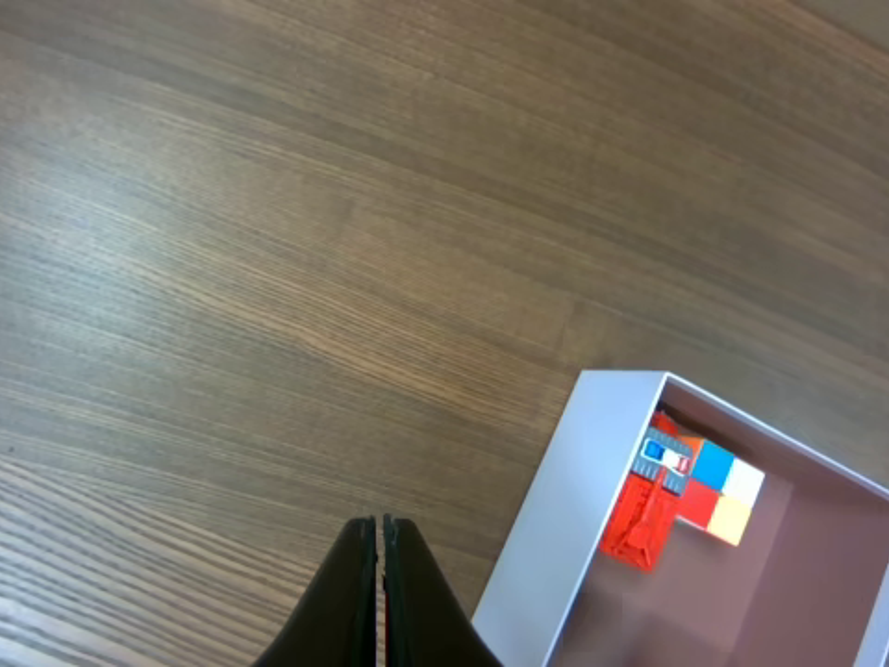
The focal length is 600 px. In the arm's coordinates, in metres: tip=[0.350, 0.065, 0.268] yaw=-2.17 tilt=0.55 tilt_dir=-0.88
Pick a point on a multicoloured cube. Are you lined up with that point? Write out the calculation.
Multicoloured cube: pixel (725, 484)
Spot straight below the gripper: (306, 421)
Gap right in the picture ≈ 0.247 m
Gap up in the picture ≈ -0.036 m
Picture right, in the arm's axes = (cos(yaw), sin(yaw)) = (cos(-2.17), sin(-2.17)) = (-0.564, -0.826)
Picture up, in the arm's axes = (-sin(yaw), cos(yaw)) = (0.826, -0.564)
Move = gap right * picture right + gap up * picture up = 0.247 * (-0.564, -0.826) + (-0.036) * (0.826, -0.564) = (-0.169, -0.184) m
Target = tip + move = (0.350, 0.065) + (-0.169, -0.184) = (0.181, -0.119) m
Length of the move = sqrt((-0.169)^2 + (-0.184)^2) = 0.250 m
Lined up (within 0.02 m)? 0.250 >= 0.02, so no
